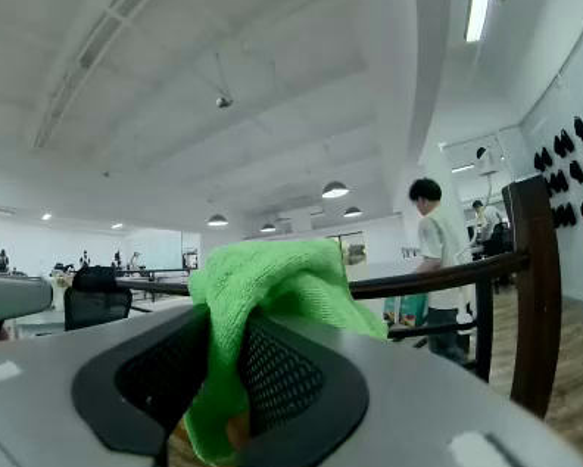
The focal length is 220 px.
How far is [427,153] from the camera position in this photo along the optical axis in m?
2.909

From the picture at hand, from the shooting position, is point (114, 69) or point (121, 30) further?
point (114, 69)

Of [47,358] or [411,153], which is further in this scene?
[411,153]

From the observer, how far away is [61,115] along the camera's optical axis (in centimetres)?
180.3

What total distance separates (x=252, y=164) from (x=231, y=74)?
248.1 centimetres

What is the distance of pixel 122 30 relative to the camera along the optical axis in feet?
4.089

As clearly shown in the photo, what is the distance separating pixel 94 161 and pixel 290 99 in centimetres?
429.0

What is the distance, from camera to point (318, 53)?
7.662ft

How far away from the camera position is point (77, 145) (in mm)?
2741

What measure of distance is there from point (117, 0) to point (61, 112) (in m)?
2.184

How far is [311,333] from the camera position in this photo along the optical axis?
9.0 centimetres

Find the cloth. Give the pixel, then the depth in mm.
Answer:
[267,304], 108 mm

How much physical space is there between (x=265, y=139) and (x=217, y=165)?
140.1 cm

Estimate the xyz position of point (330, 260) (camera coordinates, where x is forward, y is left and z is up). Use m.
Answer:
(0.122, -0.021, -0.014)

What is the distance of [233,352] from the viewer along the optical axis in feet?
0.320

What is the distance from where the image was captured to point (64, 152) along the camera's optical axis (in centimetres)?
276.9

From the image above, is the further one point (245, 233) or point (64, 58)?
point (245, 233)

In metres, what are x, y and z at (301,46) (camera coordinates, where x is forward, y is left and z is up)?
(2.179, -0.247, 2.228)
